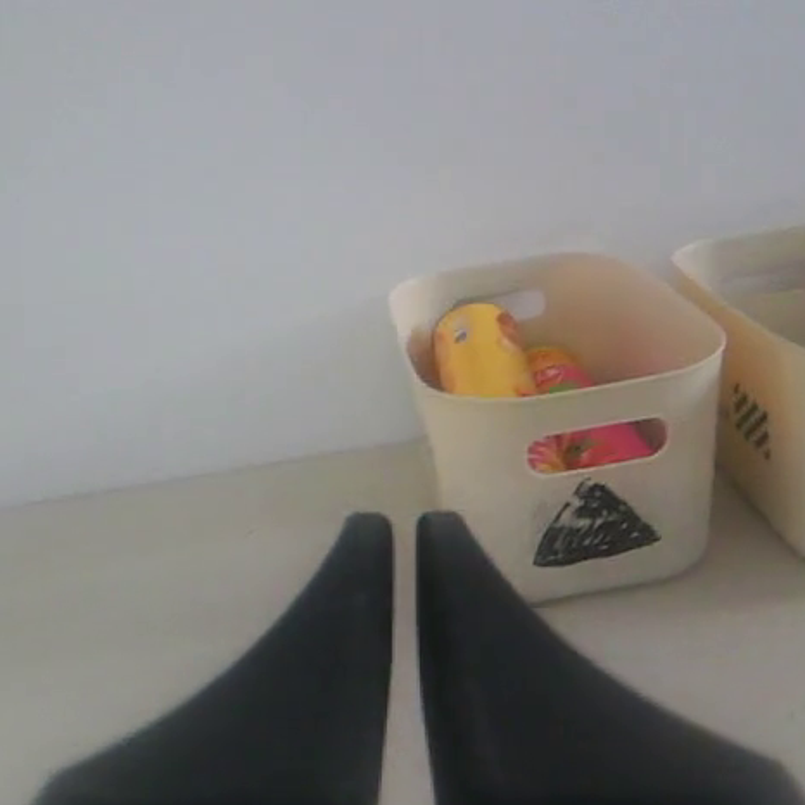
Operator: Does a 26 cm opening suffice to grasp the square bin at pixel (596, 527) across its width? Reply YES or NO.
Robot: YES
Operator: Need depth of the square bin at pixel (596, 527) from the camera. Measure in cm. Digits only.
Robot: 47.7
